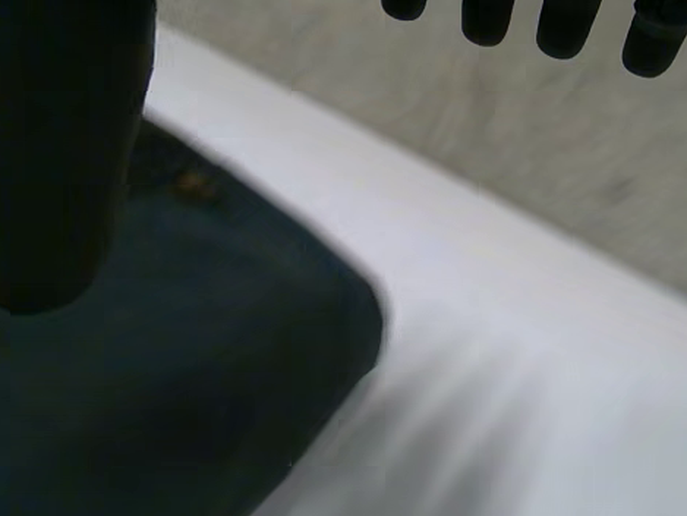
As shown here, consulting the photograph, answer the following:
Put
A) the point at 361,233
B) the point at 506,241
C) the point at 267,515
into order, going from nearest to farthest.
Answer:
the point at 267,515 → the point at 361,233 → the point at 506,241

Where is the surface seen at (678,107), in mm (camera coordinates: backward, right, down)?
(-529, 322, -144)

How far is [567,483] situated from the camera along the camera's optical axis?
28.2cm

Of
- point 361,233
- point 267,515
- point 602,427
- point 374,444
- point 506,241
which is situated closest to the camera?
point 267,515

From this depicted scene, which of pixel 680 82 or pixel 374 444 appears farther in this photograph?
pixel 680 82

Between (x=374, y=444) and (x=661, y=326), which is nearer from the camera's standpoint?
(x=374, y=444)

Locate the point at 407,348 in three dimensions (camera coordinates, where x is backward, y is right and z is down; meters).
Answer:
(-0.340, 0.038, 0.053)

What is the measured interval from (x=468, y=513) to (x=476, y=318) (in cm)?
16.6

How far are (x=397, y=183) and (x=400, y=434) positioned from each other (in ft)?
1.14

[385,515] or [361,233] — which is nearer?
[385,515]

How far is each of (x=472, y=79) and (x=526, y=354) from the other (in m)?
0.37

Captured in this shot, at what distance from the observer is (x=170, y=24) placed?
0.86 meters

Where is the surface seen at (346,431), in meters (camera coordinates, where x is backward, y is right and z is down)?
(-0.269, 0.002, 0.080)

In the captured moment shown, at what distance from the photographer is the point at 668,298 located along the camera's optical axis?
556 mm

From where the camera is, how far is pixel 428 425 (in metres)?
0.29

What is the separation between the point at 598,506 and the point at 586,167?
40.6 centimetres

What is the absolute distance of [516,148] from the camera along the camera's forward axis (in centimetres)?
62.8

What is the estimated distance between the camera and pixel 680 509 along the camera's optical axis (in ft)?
0.95

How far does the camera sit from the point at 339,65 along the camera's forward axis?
28.60 inches

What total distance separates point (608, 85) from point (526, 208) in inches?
6.05

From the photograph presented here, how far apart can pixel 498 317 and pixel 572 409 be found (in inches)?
3.48

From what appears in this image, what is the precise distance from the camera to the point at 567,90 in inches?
22.90

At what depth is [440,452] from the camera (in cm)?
27.5
